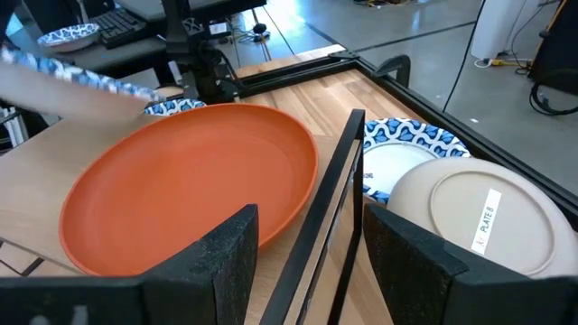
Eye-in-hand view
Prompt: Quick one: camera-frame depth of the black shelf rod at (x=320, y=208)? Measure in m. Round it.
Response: 0.18 m.

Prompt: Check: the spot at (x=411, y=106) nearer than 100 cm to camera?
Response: Yep.

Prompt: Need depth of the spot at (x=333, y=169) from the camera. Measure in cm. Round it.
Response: 20 cm.

